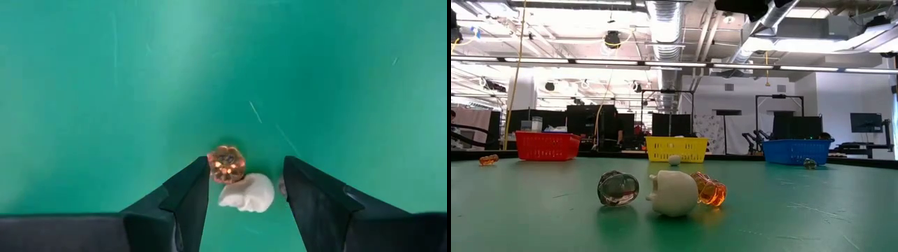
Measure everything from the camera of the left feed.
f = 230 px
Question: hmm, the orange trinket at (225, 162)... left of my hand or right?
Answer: left

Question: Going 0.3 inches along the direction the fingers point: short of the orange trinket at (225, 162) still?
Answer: yes

